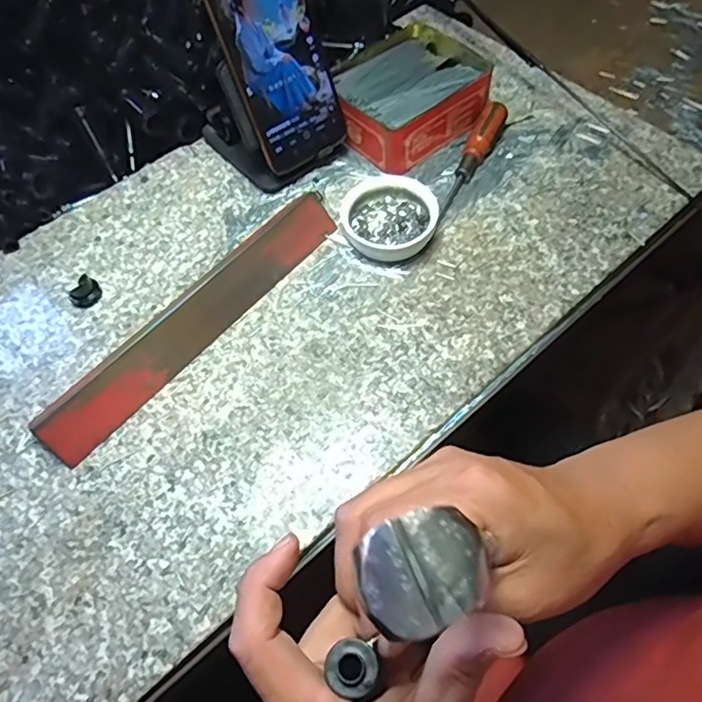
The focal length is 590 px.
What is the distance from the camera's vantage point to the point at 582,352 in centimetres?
90.8

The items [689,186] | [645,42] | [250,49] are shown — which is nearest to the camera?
[250,49]

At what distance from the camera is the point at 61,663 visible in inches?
12.81

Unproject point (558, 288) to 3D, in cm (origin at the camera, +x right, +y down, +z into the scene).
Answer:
(15.4, -4.6, 43.7)

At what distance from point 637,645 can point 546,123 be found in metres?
0.421

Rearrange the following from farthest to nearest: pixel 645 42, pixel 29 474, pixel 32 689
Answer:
1. pixel 645 42
2. pixel 29 474
3. pixel 32 689

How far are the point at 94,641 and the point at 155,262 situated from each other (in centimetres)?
27.4

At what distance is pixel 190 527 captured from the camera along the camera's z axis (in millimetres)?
360

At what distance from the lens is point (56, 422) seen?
37.9cm

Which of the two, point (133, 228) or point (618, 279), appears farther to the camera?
point (133, 228)

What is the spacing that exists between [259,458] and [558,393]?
2.159 ft

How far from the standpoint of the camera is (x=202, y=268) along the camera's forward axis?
0.467 metres

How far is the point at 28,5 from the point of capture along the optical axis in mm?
489

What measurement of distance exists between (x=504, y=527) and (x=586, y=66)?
582 millimetres

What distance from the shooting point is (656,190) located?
0.482 m

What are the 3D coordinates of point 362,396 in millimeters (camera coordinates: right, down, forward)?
(8, 31, 398)

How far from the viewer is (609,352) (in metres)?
0.913

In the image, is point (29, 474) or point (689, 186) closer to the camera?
point (29, 474)

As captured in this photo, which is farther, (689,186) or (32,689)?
(689,186)

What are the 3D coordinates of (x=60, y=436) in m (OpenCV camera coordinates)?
(-0.188, 0.055, 0.380)

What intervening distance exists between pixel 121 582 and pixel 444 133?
1.377 ft

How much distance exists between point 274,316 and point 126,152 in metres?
0.247

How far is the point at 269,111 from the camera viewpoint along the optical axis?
0.460m
